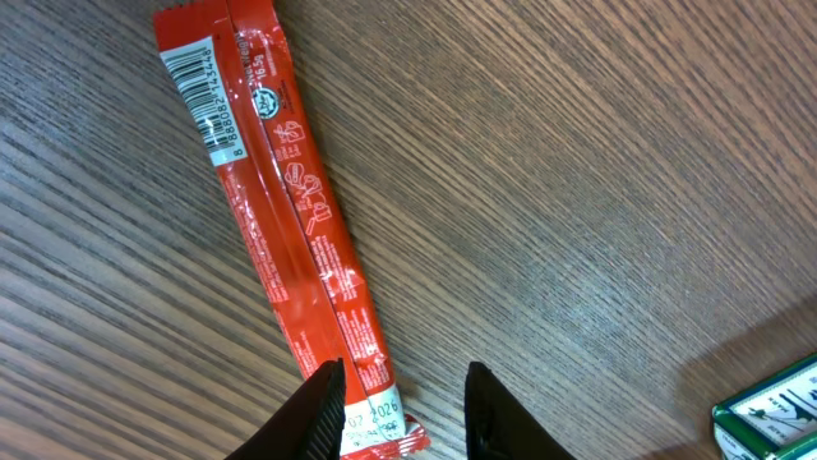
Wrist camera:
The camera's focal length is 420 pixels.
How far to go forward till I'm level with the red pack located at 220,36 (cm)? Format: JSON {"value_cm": 4}
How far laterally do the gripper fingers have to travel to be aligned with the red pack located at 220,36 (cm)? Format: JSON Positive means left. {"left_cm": 5}
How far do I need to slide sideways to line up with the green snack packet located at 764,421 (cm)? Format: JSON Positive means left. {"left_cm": -14}
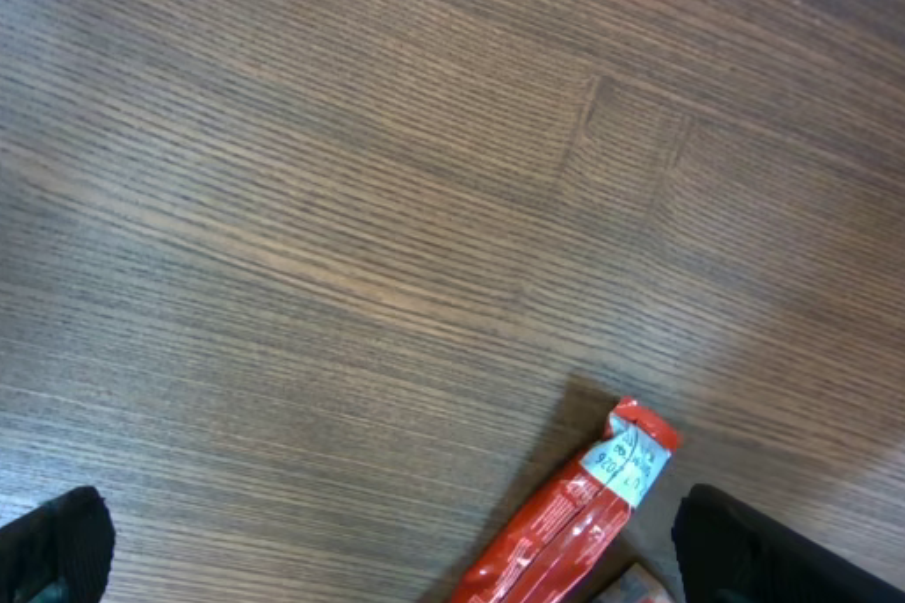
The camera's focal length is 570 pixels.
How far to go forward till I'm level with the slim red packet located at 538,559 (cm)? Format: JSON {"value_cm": 7}
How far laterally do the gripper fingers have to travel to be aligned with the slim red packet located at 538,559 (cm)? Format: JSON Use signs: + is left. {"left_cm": -5}
